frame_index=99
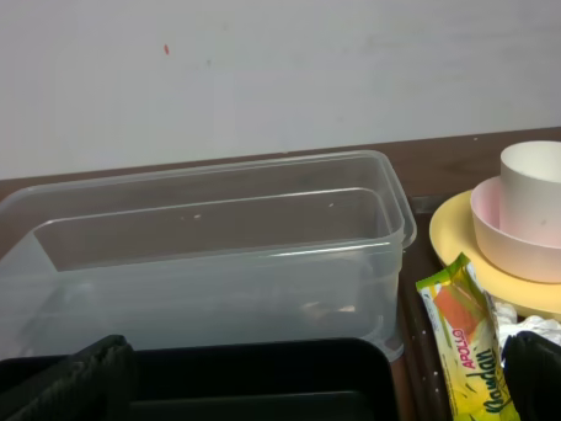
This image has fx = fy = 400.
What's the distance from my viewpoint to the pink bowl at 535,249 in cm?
It's about 27.4 cm away.
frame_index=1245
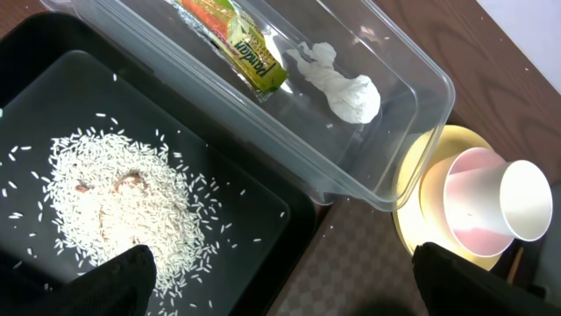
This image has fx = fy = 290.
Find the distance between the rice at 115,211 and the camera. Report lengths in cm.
Close to 23.4 cm.
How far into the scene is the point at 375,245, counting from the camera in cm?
The depth is 31.3 cm.
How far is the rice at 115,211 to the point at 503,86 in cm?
It's about 51.6 cm.
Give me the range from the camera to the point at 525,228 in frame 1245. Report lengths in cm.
I'd say 27.4 cm.
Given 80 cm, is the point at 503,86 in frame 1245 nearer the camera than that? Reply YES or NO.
YES
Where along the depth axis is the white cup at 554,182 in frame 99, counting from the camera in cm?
The depth is 26.6 cm.
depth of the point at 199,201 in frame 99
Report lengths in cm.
I'd estimate 36.0 cm.
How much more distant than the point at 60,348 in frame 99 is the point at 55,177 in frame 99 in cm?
The point at 55,177 in frame 99 is 36.4 cm farther back.
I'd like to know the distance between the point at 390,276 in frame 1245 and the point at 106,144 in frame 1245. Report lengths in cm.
It comes to 31.4 cm.
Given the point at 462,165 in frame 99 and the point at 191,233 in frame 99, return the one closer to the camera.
The point at 191,233 in frame 99 sits closer.
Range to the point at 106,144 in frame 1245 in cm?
It's 23.7 cm away.
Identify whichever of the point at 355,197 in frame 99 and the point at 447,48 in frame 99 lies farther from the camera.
the point at 447,48 in frame 99
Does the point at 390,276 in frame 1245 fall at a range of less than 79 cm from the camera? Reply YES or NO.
YES
